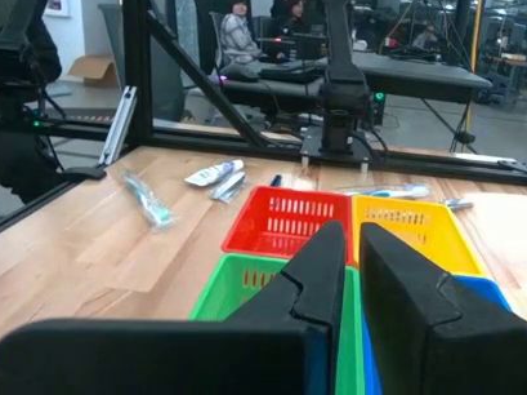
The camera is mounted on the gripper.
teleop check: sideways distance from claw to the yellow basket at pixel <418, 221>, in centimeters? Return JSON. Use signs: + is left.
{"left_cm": -10.3}
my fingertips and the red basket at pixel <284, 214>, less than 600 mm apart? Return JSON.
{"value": true}
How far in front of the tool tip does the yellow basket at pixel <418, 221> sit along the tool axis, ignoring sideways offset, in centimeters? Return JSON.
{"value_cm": 34.2}
